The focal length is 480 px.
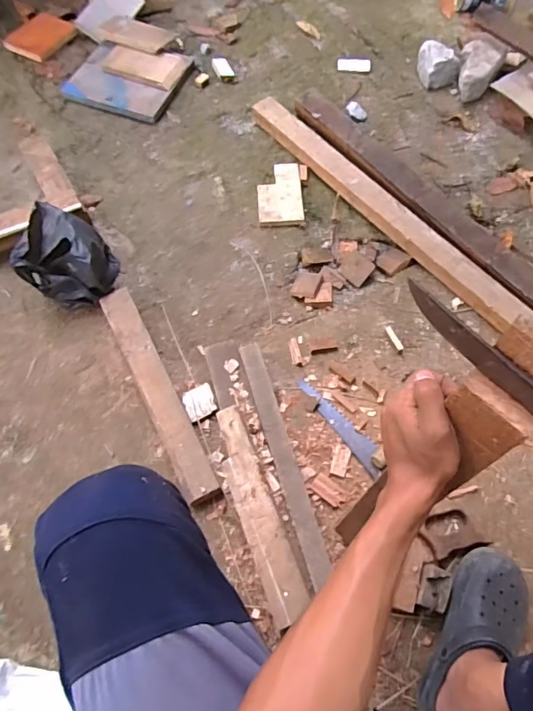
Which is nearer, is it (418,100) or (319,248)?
(319,248)

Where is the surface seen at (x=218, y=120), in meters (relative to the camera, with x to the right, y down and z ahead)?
(-0.116, -0.592, 1.267)

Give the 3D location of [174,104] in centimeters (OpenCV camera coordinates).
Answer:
(-23.0, -63.6, 128.6)

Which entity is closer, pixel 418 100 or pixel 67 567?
pixel 67 567

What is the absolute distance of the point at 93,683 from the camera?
328mm

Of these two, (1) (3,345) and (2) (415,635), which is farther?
(1) (3,345)

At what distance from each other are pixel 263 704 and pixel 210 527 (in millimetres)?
513

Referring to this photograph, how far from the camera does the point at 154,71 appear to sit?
127.1cm

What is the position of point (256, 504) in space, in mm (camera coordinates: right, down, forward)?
(-14, 237, 750)

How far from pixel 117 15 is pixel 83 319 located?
2.911ft

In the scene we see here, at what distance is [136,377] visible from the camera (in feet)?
3.01

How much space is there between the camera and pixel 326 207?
1.13m

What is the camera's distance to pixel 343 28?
1.40 meters

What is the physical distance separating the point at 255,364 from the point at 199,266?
0.31 m

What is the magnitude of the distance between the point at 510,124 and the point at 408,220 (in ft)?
1.54

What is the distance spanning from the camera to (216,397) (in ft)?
2.92

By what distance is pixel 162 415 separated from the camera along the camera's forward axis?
0.87 m

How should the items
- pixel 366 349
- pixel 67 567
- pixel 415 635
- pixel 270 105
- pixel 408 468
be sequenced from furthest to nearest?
pixel 270 105
pixel 366 349
pixel 415 635
pixel 408 468
pixel 67 567

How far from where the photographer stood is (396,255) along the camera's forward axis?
3.522 feet

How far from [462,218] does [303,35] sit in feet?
2.52

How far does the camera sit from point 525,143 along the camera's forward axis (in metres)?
1.20

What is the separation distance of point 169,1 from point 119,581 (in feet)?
5.47

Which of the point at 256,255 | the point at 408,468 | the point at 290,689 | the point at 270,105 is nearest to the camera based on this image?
the point at 290,689
